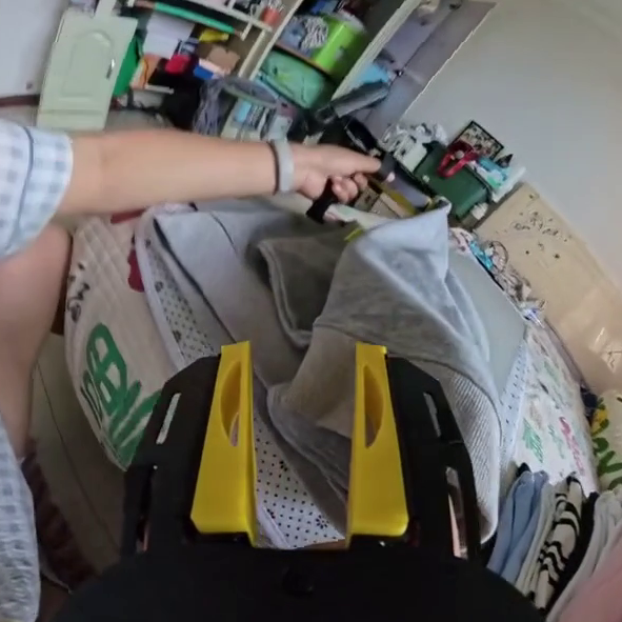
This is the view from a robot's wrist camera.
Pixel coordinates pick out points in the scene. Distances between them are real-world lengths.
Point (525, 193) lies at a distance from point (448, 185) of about 0.68 metres.
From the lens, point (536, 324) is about 1.58 metres away.
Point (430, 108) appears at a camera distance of 2.22 metres.
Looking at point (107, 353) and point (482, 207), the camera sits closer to point (107, 353).
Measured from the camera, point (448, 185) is 2.02 metres away.
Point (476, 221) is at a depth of 2.11 metres.
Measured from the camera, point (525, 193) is 1.94 metres away.
